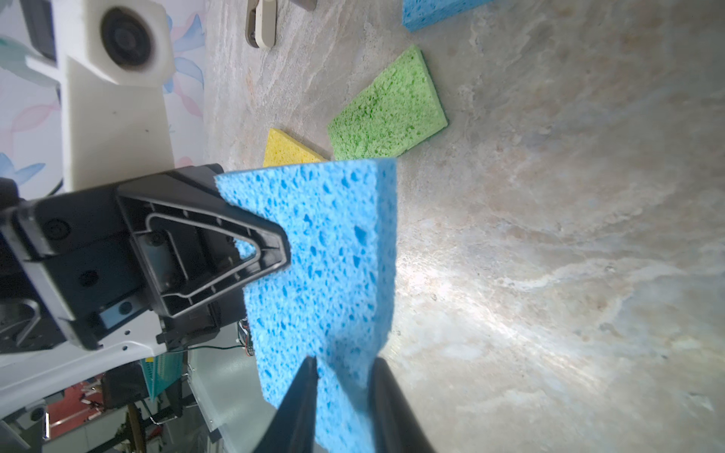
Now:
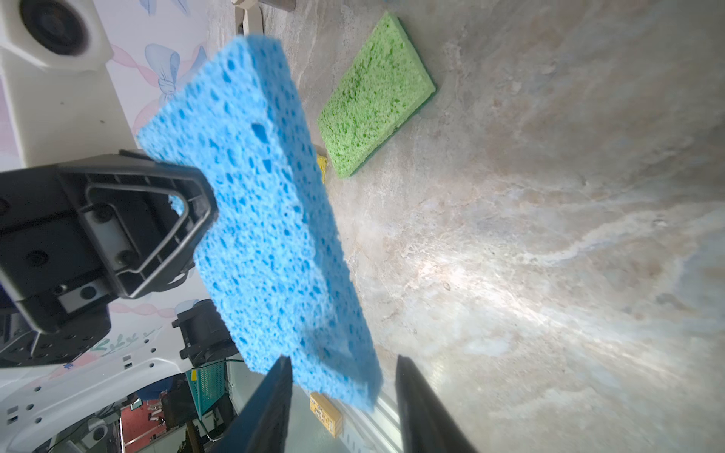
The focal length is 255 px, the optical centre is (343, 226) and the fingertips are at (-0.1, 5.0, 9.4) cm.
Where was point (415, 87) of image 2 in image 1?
[431, 119]
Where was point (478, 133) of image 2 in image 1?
[479, 170]
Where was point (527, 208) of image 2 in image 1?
[512, 241]
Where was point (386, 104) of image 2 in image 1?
[401, 128]
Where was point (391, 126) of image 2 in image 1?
[403, 148]
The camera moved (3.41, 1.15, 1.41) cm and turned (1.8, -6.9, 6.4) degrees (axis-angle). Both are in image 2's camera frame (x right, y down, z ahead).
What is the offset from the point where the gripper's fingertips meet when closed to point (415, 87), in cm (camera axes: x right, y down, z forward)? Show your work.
Same point in image 1: (431, 119)
Lens distortion: small
Without the rotation = (431, 119) rotated by (-1.8, 6.9, -6.4) degrees = (453, 112)
Disparity in x = 453 − 415 = 38 px
Pixels from centre = 453 − 343 = 110 px
Depth = (focal length × move right − pixels from centre × move ahead) / disparity = (255 × 3.41 − 110 × 1.41) / 38 = (869.55 − 155.1) / 38 = 714.45 / 38 = 18.8 cm
Right of the camera ≈ 5.3 cm
Down from the camera ≈ -9.7 cm
Offset = (right, down, depth) − fingertips = (5.3, -9.7, 18.8) − (-0.1, 5.0, 9.4) = (5.4, -14.7, 9.4) cm
Between the fingers? no
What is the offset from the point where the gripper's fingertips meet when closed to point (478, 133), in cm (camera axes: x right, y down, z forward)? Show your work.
Same point in image 1: (479, 170)
Lens distortion: small
Without the rotation = (479, 170) rotated by (-1.8, 6.9, -6.4) degrees = (513, 157)
Disparity in x = 513 − 478 = 35 px
Pixels from centre = 513 − 343 = 170 px
Depth = (focal length × move right − pixels from centre × move ahead) / disparity = (255 × 3.41 − 170 × 1.41) / 35 = (869.55 − 239.7) / 35 = 629.85 / 35 = 18.0 cm
Right of the camera ≈ 9.6 cm
Down from the camera ≈ -6.2 cm
Offset = (right, down, depth) − fingertips = (9.6, -6.2, 18.0) − (-0.1, 5.0, 9.4) = (9.7, -11.2, 8.6) cm
Between the fingers? no
